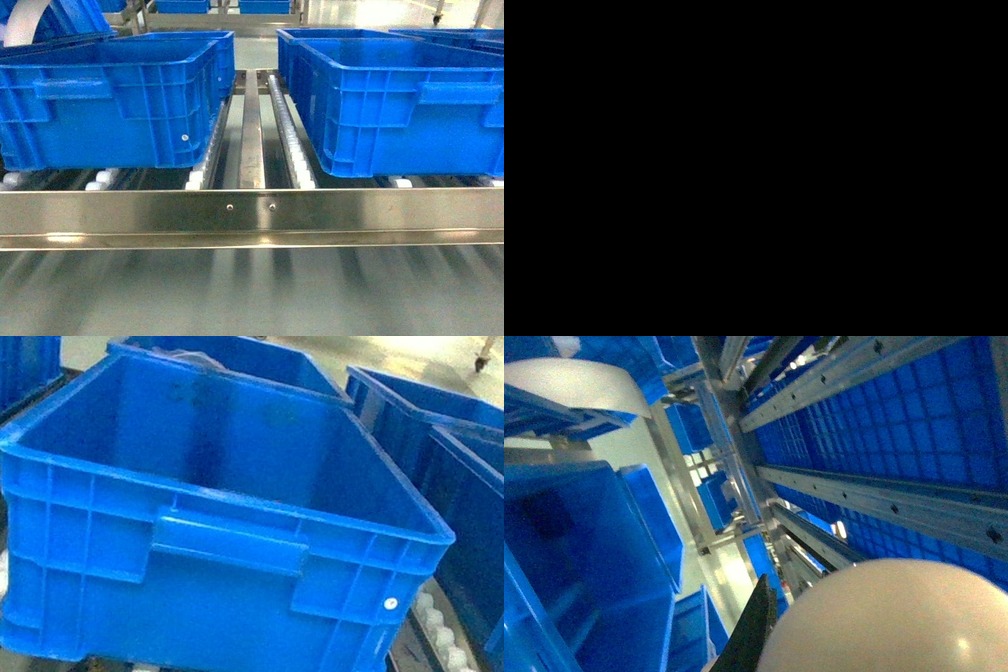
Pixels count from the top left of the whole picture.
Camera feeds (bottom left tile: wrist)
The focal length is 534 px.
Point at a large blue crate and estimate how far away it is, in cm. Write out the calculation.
Pixel: (217, 513)
Edge pixels: (3, 491), (441, 556)
Span in pixels = sqrt((441 - 3)**2 + (556 - 491)**2) = 443 px
True span ~ 29.7 cm
Distance from the camera = focal length * true span / span in pixels = 534 * 29.7 / 443 = 35.8 cm
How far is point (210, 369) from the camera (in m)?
0.714
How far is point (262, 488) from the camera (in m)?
0.785
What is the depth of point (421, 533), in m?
0.371
